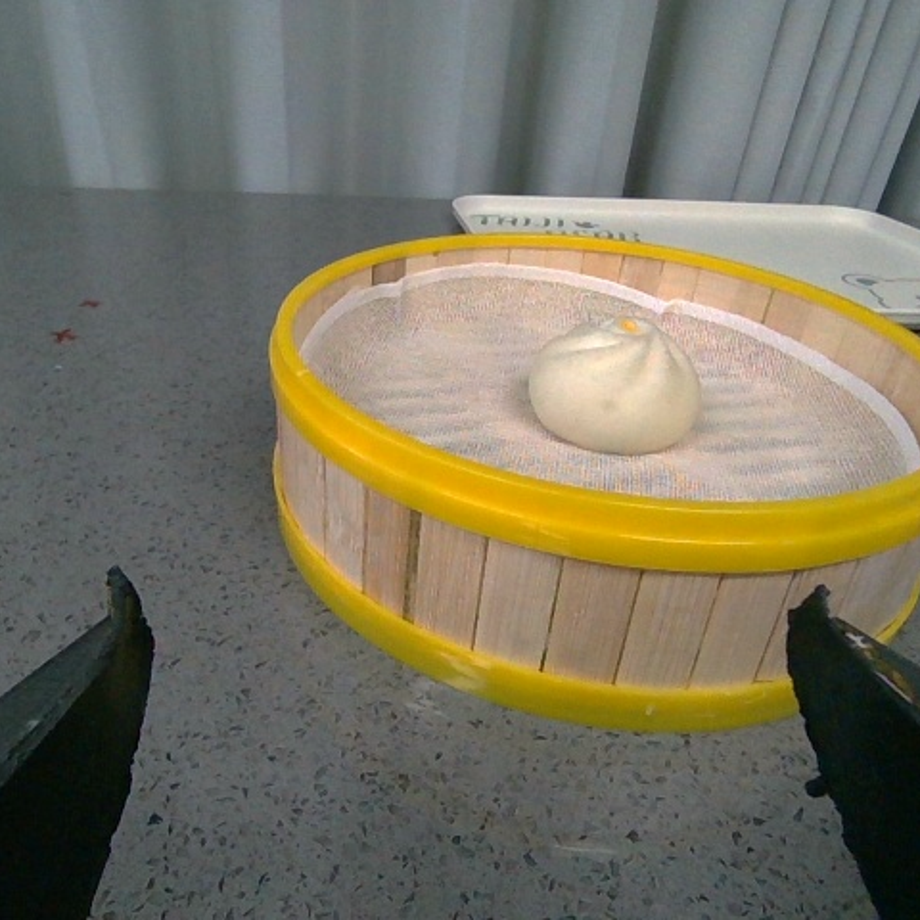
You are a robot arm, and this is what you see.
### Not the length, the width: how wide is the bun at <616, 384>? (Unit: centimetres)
5.8 centimetres

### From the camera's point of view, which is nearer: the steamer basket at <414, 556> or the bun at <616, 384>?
the steamer basket

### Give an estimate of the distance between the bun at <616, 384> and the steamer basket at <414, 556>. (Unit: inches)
4.0 inches

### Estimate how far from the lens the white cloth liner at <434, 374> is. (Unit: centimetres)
30.5 centimetres

